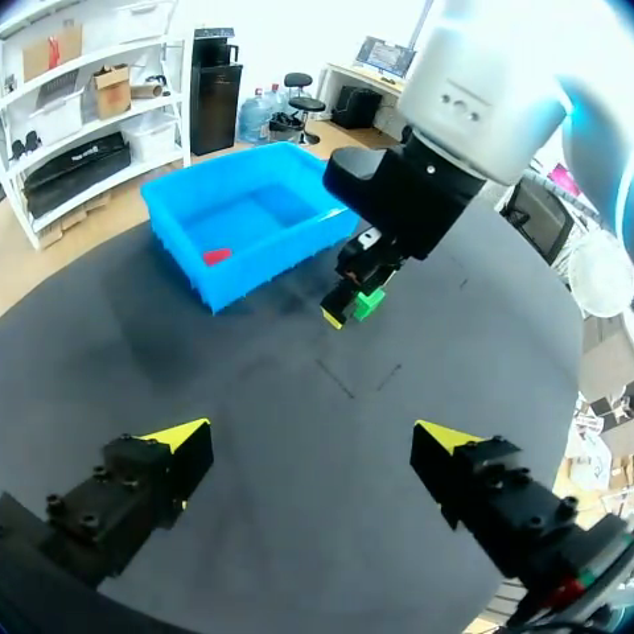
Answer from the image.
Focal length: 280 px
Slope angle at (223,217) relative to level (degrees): 3
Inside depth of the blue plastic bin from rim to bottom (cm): 7
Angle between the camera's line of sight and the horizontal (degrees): 56
